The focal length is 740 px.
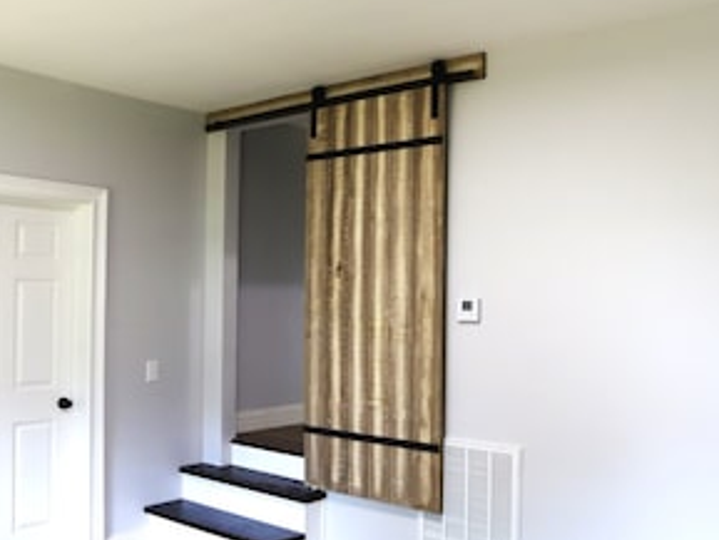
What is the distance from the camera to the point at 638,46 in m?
3.15

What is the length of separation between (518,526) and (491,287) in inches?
44.7

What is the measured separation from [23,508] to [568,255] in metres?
3.29

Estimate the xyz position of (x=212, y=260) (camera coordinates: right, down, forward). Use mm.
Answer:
(-959, -58, 4918)

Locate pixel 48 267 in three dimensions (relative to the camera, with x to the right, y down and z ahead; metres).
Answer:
(-1.79, -0.01, 4.34)

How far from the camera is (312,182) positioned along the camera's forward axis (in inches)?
167

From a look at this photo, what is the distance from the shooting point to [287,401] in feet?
21.5

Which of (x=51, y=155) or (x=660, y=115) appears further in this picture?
(x=51, y=155)

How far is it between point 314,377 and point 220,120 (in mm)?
1828

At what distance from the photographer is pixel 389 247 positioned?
387 cm

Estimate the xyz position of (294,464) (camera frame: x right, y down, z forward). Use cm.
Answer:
(-39, 120, 454)

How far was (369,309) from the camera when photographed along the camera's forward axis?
395 centimetres

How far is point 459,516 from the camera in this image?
3604 mm

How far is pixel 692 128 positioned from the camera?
3004 millimetres

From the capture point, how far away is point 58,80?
420 centimetres

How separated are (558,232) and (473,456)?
1160 millimetres

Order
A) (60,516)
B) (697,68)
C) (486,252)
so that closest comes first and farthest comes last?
(697,68) → (486,252) → (60,516)

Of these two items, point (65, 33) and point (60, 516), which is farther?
point (60, 516)

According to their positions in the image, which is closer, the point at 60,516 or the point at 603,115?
the point at 603,115

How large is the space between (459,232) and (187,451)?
2.43 metres

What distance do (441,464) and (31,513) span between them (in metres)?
2.38

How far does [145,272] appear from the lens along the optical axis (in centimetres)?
462

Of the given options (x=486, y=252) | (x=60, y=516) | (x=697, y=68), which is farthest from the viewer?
(x=60, y=516)
